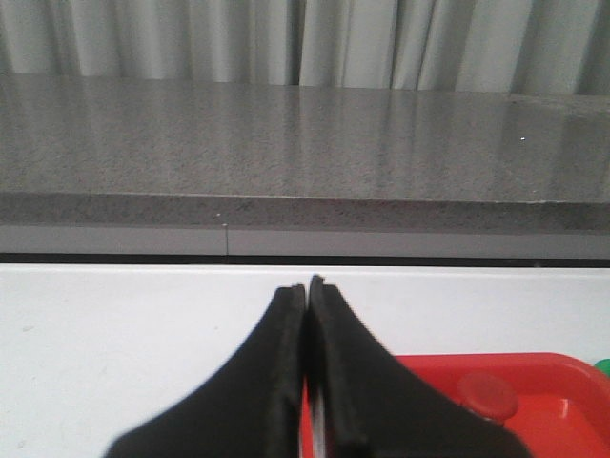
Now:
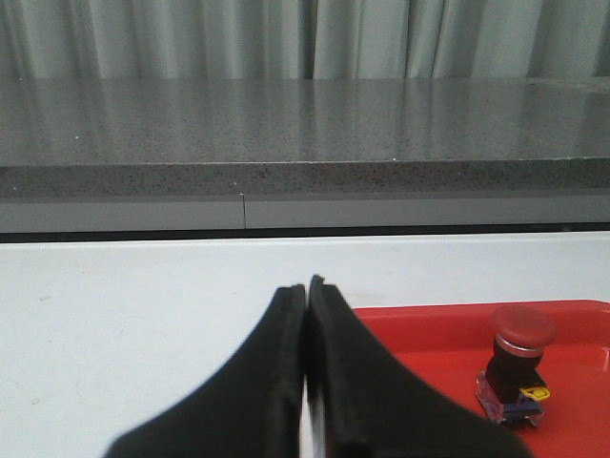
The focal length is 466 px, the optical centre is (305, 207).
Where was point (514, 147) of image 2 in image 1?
[491, 185]
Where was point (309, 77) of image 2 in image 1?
[295, 83]
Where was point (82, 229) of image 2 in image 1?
[63, 253]
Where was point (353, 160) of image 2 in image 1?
[335, 196]
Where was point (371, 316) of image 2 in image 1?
hidden
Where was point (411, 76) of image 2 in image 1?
[396, 87]
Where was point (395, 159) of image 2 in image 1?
[375, 197]
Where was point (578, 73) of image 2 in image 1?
[559, 90]
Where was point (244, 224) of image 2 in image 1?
[225, 251]
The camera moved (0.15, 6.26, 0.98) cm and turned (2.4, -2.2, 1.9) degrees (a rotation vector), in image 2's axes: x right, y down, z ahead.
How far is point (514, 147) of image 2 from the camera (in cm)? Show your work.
In image 1: (491, 185)
Lens distortion: small
Corrected for the turn = (491, 185) rotated by (-2.4, 2.2, -1.9) degrees = (511, 198)
Parallax in y = 198 - 147 = 51 px
Pixels from centre = 198 - 207 = -9 px
Depth = (focal length × move down - pixels from centre × move ahead) / parallax = (466 × 6.26 - (-9) × 0.98) / 51 = (2917.16 - (-8.82)) / 51 = 2925.98 / 51 = 57.4 cm
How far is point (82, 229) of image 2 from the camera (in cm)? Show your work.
In image 1: (63, 253)
Lens distortion: small
Corrected for the turn = (63, 253) rotated by (-2.4, 2.2, -1.9) degrees = (86, 279)
Parallax in y = 279 - 229 = 50 px
Pixels from centre = 279 - 207 = 72 px
Depth = (focal length × move down - pixels from centre × move ahead) / parallax = (466 × 6.26 - 72 × 0.98) / 50 = (2917.16 - 70.56) / 50 = 2846.6 / 50 = 56.9 cm
